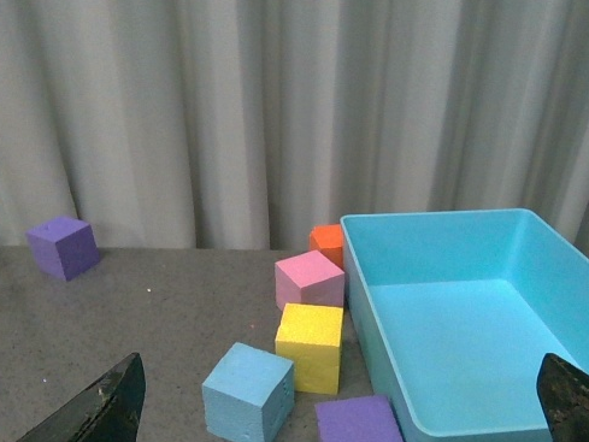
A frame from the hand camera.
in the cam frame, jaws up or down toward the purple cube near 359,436 Down
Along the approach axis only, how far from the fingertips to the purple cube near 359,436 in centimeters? About 16.4 cm
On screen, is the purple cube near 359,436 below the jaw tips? Yes
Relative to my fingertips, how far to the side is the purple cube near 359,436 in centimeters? 4.1 cm to the right
